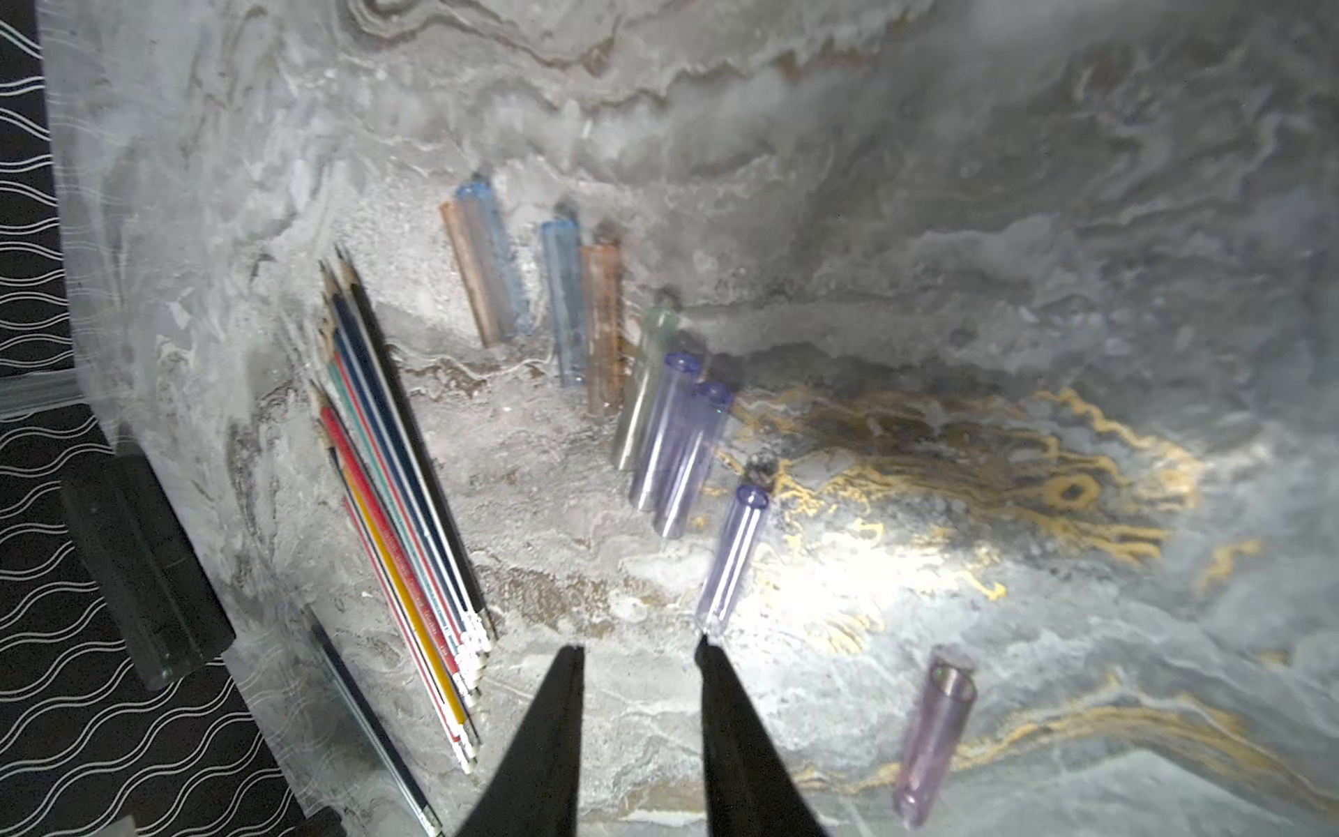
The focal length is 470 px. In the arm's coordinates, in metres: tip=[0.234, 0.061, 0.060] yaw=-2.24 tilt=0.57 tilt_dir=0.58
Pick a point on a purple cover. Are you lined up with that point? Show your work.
Purple cover: at (731, 559)
Where the gripper would land: (745, 545)
Error right in the image ≈ -0.004 m
Error up in the image ≈ -0.006 m
Image right, in the arm's axes = (cos(yaw), sin(yaw)) = (cos(-2.24), sin(-2.24)) = (-0.620, -0.784)
Image up, in the arm's axes = (-sin(yaw), cos(yaw)) = (0.784, -0.620)
Move = error right × image right + error up × image up = -0.004 × (-0.620, -0.784) + (-0.006) × (0.784, -0.620) = (-0.002, 0.007) m
Target = tip + move = (0.234, 0.061) + (-0.002, 0.007) = (0.232, 0.068) m
Length of the move = √((-0.002)² + 0.007²) = 0.007 m
Lined up (within 0.02 m)? 0.007 < 0.02, so yes
